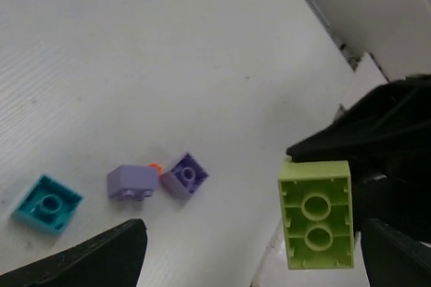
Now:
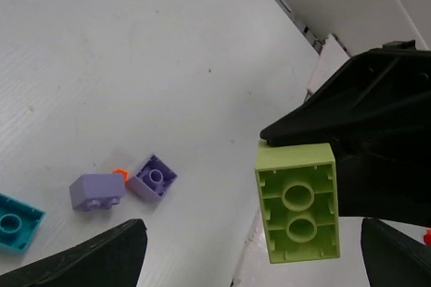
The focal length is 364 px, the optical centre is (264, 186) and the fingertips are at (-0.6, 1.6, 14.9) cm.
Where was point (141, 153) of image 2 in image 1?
[176, 150]
